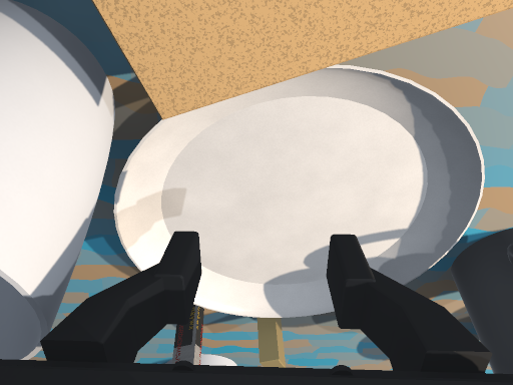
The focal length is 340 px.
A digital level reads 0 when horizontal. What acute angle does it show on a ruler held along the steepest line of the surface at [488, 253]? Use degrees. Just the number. 85
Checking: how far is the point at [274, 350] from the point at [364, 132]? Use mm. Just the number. 195
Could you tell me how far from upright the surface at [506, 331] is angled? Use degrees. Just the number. 4
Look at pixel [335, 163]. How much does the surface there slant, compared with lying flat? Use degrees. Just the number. 0
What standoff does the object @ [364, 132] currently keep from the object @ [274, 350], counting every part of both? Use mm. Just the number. 13
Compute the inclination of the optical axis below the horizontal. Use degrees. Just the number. 46
